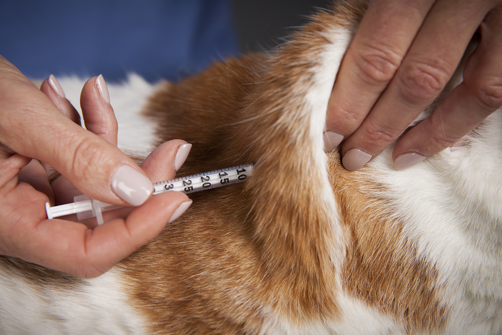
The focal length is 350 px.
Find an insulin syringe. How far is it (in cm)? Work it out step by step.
Pixel: (175, 184)
Opposite edges: (48, 216), (251, 171)
Size in the image = sqrt((251 - 48)^2 + (216 - 171)^2) = 208 px
Physical size ≈ 8.3 cm
Depth = focal length * physical size / size in the image = 350 * 8.3 / 208 = 14.0 cm
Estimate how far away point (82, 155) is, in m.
0.115
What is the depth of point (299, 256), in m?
0.120
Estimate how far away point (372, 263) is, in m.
0.124
